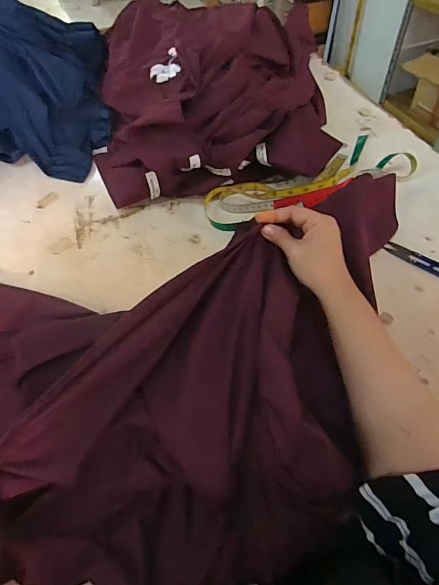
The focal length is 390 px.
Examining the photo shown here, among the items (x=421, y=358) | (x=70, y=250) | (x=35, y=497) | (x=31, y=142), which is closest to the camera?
(x=35, y=497)

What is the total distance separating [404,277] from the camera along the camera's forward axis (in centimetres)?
51.0

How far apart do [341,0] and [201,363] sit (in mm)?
2242

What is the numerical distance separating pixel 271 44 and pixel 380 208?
455 millimetres

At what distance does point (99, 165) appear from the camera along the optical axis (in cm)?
68.4

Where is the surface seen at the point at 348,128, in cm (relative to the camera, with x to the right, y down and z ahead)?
(24.6, -31.6, 71.8)

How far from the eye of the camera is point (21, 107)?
2.220 ft

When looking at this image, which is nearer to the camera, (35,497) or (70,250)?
(35,497)

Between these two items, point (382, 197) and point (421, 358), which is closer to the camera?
point (421, 358)

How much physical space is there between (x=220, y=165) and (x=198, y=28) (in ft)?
1.314

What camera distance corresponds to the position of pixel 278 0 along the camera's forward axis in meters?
1.981

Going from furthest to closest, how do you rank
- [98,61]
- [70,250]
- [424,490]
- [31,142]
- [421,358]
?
1. [98,61]
2. [31,142]
3. [70,250]
4. [421,358]
5. [424,490]

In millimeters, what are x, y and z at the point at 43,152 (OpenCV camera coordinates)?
(-327, -262, 695)

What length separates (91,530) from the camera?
358mm

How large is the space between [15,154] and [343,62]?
1.928m

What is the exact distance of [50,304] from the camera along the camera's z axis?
51.5cm

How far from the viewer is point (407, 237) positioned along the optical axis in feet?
1.792

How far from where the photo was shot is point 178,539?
344mm

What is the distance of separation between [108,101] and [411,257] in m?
0.596

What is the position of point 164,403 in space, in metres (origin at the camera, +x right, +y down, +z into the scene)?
(-0.051, 0.100, 0.362)

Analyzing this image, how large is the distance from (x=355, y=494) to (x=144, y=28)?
34.81 inches

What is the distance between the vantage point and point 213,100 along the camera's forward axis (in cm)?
57.2

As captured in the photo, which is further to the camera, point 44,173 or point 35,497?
point 44,173
